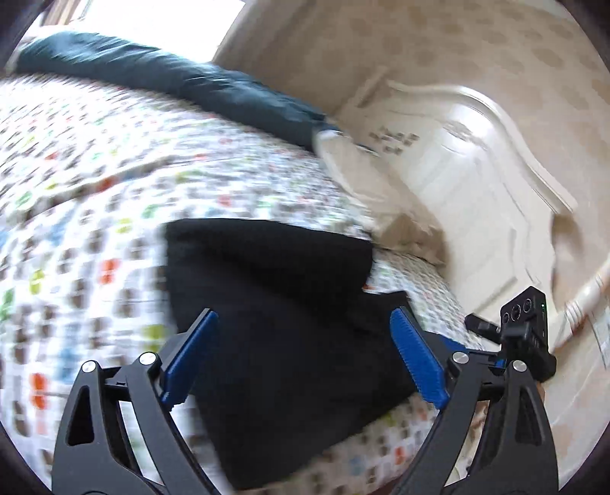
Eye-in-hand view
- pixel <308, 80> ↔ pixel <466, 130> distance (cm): 106.2
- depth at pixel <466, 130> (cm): 66.3
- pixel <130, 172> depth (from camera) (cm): 23.5
